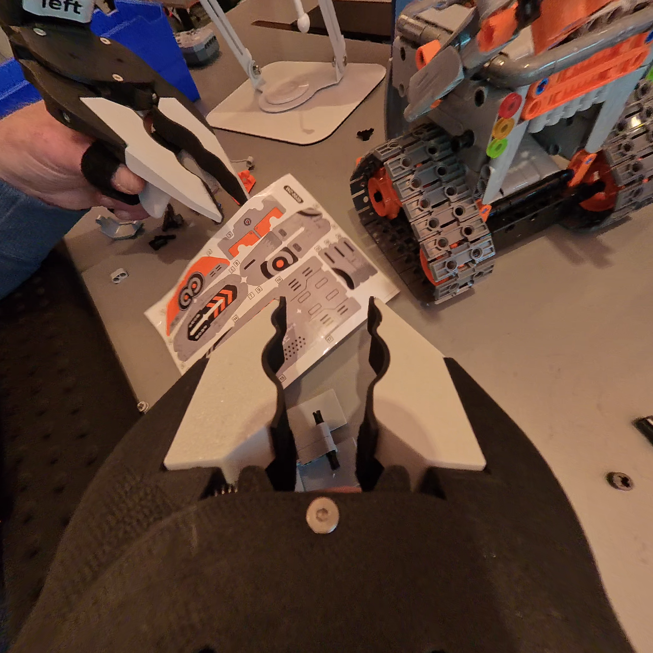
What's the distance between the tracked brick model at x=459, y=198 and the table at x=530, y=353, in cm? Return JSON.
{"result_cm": 10.0}
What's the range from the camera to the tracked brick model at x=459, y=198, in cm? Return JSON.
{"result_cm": 15.3}
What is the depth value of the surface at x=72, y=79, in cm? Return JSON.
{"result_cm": 17.3}
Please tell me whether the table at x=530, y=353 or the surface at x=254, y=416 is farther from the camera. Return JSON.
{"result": "table at x=530, y=353"}
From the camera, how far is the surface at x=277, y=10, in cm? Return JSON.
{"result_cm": 56.5}
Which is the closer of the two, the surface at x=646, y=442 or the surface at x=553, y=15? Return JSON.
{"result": "surface at x=553, y=15"}
